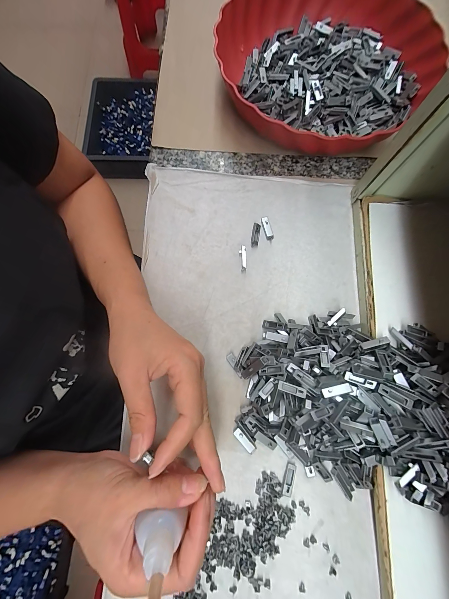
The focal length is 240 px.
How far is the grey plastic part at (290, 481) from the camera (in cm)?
21.1
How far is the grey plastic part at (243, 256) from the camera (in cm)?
25.3
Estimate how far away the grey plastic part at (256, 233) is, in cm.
26.1
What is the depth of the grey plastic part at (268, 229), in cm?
26.3
